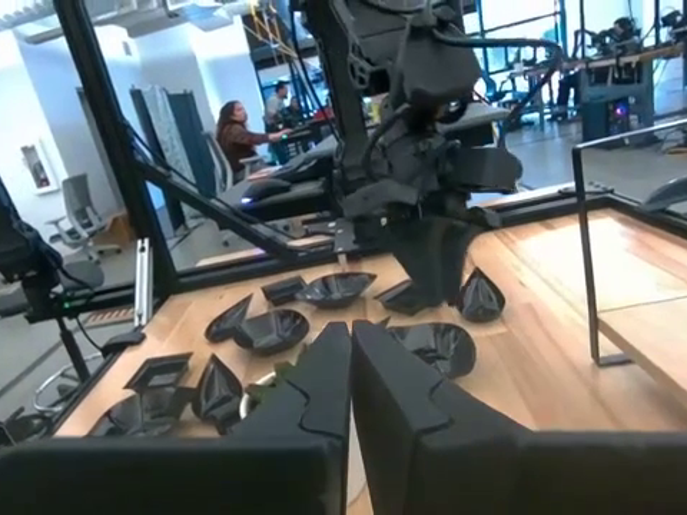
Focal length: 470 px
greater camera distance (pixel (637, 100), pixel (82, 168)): Pixel (82, 168)
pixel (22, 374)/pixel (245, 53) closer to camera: Pixel (22, 374)
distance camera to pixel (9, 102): 4.40 m
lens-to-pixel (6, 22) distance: 4.15 m
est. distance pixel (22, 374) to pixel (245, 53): 3.32 m
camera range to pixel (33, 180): 4.62 m
